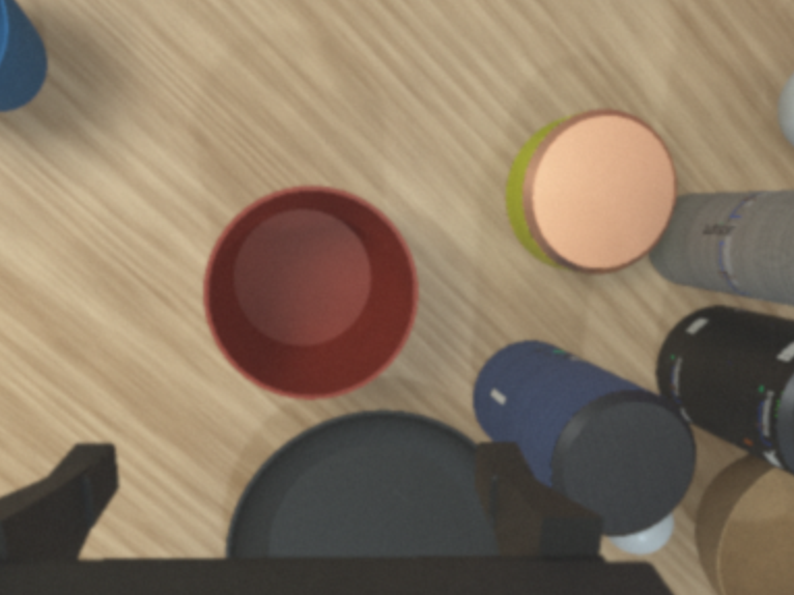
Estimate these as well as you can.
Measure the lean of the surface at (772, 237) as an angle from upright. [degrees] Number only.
0

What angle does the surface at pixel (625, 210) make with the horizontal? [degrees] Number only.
0

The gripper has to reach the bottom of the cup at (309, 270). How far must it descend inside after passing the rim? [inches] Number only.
2.9

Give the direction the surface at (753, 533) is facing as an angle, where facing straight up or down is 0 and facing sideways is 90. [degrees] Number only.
1

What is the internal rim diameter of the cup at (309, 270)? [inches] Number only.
3.6

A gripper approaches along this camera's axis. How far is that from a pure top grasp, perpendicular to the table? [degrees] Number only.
13

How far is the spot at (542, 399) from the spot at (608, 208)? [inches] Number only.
4.5

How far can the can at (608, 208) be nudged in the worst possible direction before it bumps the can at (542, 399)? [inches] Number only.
1.7

